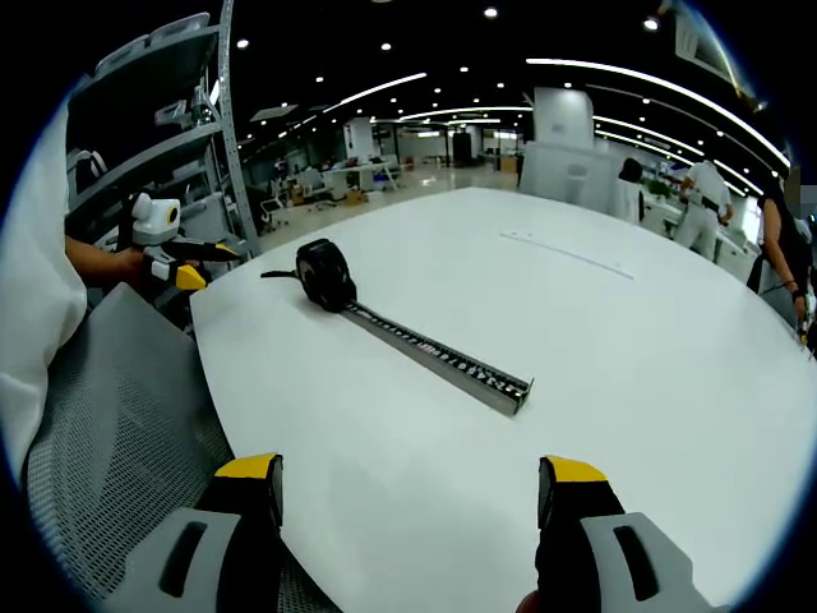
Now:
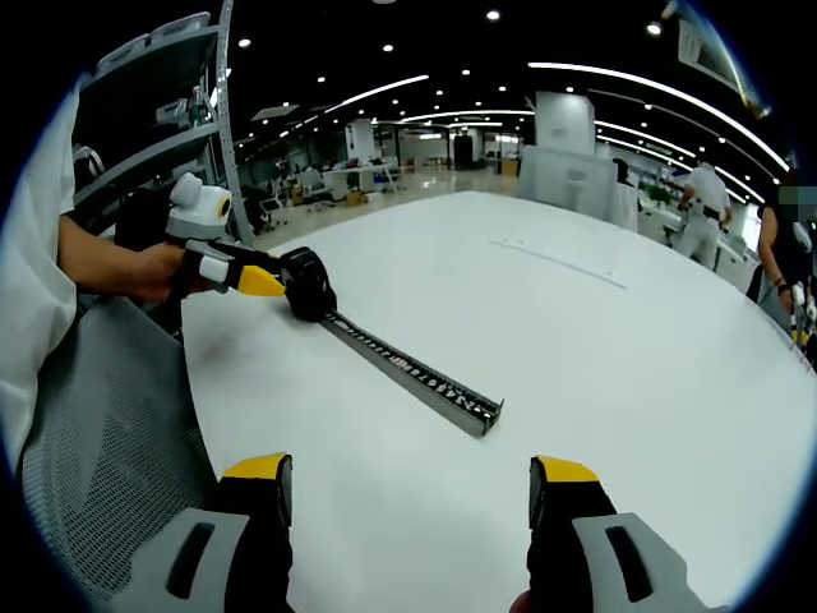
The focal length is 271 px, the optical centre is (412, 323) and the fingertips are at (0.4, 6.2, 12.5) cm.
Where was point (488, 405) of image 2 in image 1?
[519, 385]
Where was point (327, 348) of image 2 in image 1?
[350, 336]
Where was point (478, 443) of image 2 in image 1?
[509, 422]
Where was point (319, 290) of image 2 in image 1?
[340, 281]
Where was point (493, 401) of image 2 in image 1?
[523, 381]
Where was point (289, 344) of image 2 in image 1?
[310, 333]
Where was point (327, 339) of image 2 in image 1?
[349, 328]
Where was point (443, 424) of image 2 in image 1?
[473, 405]
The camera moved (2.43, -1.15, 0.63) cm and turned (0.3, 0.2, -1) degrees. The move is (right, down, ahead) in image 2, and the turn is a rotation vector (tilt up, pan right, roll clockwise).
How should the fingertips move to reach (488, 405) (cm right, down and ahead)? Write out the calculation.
In image 1: (519, 385)
Lens distortion: too large to triangulate
Depth ≈ 19.8 cm
Right of the camera ≈ 6.0 cm
Down from the camera ≈ 6.4 cm
From the fingertips = (right, down, depth) − fingertips = (6.0, 6.4, 19.8) − (0.4, 6.2, 12.5) = (5.6, 0.2, 7.3) cm
Is that point where the fingertips would close? no
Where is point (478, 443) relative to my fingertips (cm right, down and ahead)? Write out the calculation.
In image 1: (509, 422)
Lens distortion: too large to triangulate
Depth ≈ 18.3 cm
Right of the camera ≈ 4.9 cm
Down from the camera ≈ 8.9 cm
From the fingertips = (right, down, depth) − fingertips = (4.9, 8.9, 18.3) − (0.4, 6.2, 12.5) = (4.5, 2.7, 5.8) cm
Is that point where the fingertips would close? no
